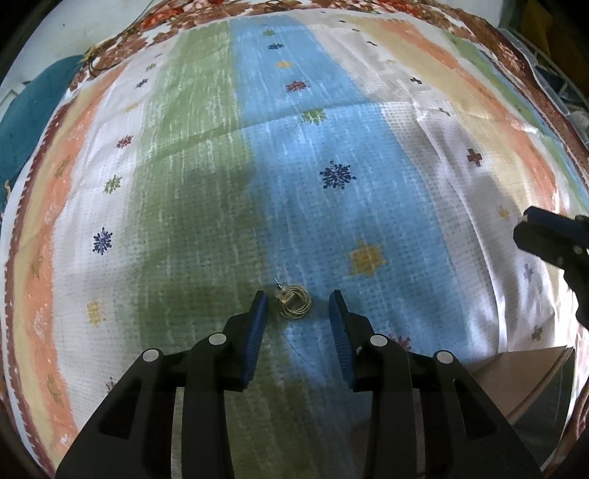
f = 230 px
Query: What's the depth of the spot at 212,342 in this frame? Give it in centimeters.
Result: It's 7.3 centimeters away.
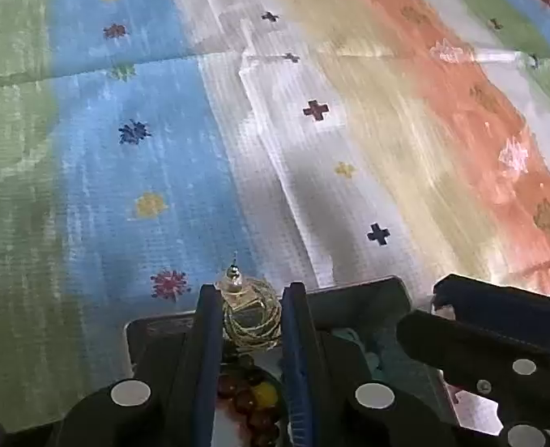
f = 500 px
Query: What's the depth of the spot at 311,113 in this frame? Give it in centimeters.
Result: It's 37.9 centimeters away.
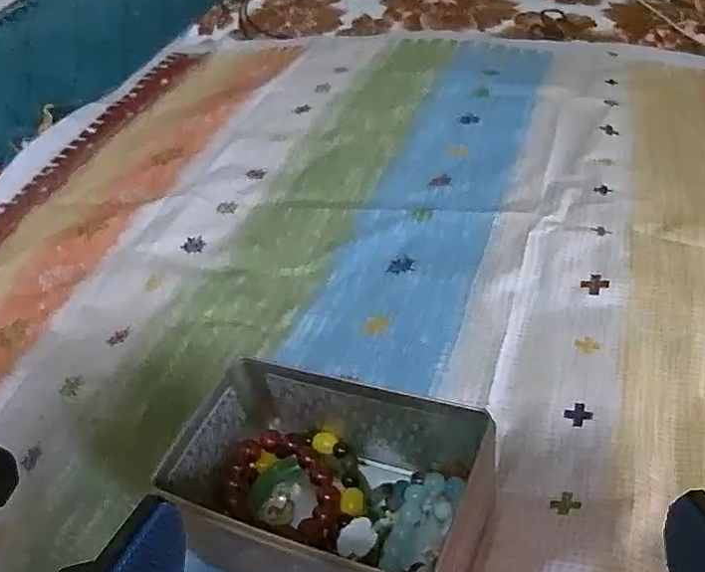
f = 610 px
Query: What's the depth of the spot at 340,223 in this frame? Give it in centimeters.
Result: It's 50.9 centimeters away.
